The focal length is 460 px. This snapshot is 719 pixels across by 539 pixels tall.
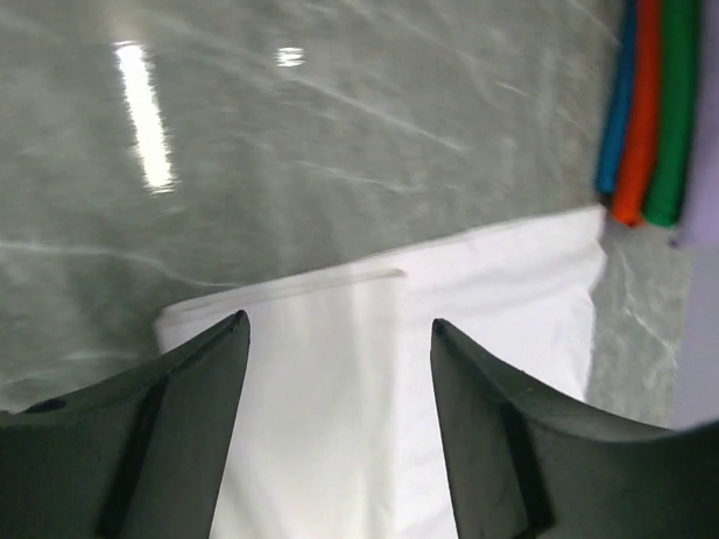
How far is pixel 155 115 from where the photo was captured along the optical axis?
18.7 centimetres

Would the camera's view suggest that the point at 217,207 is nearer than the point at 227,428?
No

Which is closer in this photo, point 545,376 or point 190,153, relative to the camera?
point 190,153

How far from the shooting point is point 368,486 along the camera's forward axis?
302 mm

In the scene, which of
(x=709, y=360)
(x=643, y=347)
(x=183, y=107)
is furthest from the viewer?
(x=709, y=360)

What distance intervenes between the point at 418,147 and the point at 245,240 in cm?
11.8

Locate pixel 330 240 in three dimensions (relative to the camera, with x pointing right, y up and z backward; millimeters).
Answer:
(-16, 16, -247)

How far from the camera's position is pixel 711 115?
314 millimetres

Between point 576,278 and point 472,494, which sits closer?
point 472,494

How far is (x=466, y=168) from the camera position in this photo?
11.62 inches

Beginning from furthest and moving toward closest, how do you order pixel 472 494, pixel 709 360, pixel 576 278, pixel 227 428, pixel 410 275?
pixel 709 360 > pixel 576 278 > pixel 410 275 > pixel 227 428 > pixel 472 494

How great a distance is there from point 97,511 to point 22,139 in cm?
15.3

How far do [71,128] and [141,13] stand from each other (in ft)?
0.17

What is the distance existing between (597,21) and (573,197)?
0.13 metres

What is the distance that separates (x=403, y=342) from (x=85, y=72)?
218 millimetres

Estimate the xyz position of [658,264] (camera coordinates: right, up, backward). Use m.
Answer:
(0.324, 0.005, -0.490)

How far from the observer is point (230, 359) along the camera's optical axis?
5.00 inches

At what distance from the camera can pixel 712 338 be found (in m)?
0.55

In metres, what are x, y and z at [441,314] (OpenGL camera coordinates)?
(0.055, -0.031, -0.308)

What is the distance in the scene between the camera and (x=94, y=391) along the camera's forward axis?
0.08 metres

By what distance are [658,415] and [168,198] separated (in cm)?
64.6

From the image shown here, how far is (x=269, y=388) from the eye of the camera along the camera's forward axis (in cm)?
24.4

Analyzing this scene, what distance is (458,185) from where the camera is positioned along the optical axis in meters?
0.29
